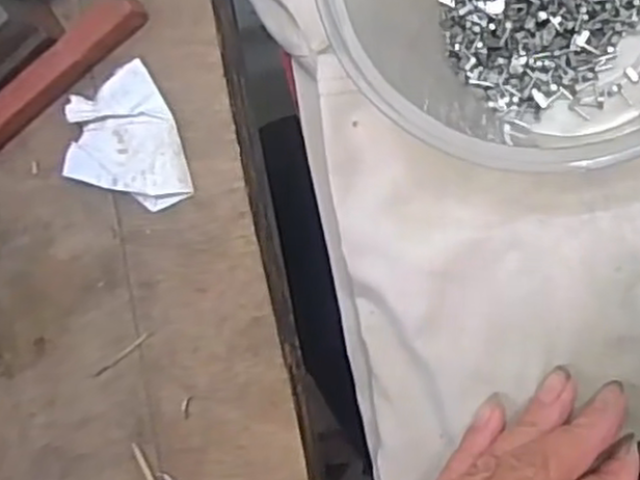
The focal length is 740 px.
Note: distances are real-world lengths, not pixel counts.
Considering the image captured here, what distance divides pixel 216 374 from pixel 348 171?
88mm

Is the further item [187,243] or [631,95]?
[187,243]

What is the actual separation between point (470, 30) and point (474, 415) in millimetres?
146

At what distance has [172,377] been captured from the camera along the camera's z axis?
0.963ft

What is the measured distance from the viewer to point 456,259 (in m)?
0.28

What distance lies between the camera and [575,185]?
262 millimetres

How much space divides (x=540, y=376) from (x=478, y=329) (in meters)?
0.03

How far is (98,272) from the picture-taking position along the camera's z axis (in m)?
0.30

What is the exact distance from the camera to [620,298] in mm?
257

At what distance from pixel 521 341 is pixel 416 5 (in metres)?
0.13

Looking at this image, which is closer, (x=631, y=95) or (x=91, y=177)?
(x=631, y=95)

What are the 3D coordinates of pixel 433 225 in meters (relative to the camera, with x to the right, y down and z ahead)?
(0.044, -0.005, 0.277)

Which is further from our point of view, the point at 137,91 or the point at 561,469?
the point at 137,91

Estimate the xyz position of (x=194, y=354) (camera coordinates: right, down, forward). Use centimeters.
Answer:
(-4.2, 4.1, 29.1)

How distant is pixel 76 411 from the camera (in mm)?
307

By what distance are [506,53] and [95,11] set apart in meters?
0.15

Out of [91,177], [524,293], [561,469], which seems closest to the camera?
[561,469]

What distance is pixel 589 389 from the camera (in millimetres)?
262

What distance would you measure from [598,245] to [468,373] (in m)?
0.07

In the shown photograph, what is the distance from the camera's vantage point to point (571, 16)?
26.1 centimetres

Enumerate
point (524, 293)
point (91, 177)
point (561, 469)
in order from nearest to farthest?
point (561, 469) < point (524, 293) < point (91, 177)

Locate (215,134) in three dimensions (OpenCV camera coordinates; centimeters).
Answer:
(-3.6, -3.9, 28.5)

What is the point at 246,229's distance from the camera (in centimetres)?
28.3
